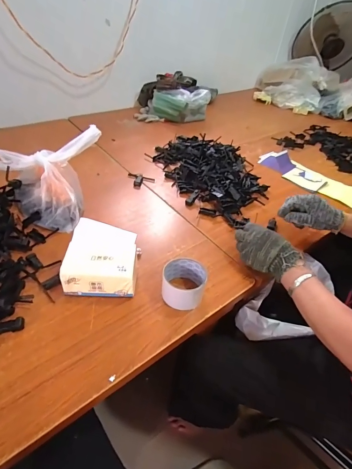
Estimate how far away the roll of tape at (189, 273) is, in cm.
57.2
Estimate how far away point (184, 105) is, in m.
1.14
